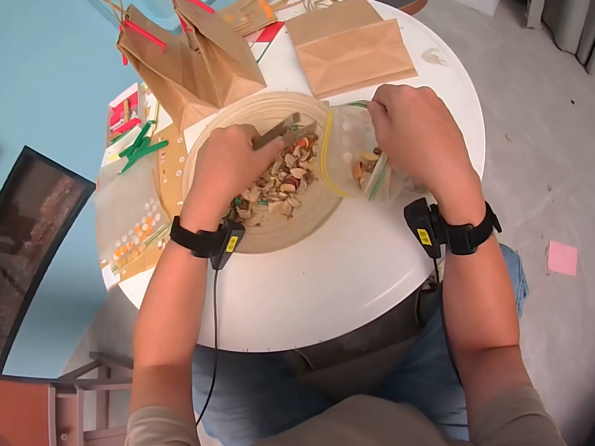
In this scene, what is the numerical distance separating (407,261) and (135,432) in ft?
1.353

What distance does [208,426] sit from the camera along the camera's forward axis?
49.5 centimetres

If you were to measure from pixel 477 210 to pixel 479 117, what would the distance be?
0.948ft

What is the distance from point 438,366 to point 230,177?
43.2 centimetres

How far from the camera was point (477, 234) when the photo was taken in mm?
269

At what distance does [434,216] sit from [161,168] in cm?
54.7

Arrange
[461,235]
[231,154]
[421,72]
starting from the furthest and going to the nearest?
[421,72] > [231,154] > [461,235]

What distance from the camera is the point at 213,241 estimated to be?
389 millimetres

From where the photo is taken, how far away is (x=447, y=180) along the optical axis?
0.855 feet

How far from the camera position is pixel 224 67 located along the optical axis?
553mm

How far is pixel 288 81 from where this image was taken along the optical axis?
595mm

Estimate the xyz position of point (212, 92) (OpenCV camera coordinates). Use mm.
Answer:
(-177, -285, 607)

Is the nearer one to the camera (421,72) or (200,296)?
(200,296)

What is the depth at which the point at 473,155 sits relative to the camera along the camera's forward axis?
432 mm

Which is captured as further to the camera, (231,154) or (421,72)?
(421,72)

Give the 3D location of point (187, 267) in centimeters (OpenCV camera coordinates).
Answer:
(-13.7, 5.6, 36.6)

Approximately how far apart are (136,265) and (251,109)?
0.384m

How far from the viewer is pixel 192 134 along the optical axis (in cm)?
62.0

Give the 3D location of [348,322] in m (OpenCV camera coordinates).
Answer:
(0.076, 0.141, 0.423)

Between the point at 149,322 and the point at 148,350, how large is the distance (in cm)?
3.9

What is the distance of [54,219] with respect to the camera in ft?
3.057

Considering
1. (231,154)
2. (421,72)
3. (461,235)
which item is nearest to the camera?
(461,235)
